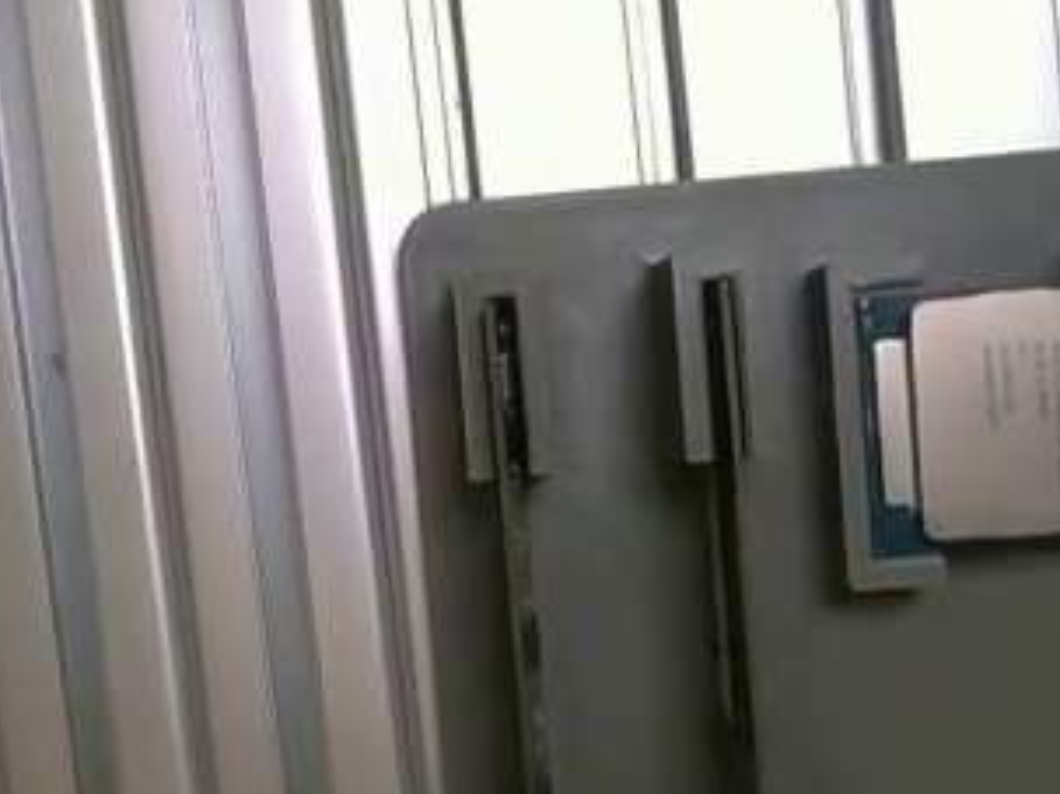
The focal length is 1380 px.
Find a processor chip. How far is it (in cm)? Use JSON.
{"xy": [1026, 407], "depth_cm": 23.6}
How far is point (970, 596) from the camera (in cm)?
25.1
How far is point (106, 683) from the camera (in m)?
0.262
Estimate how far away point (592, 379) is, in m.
0.251
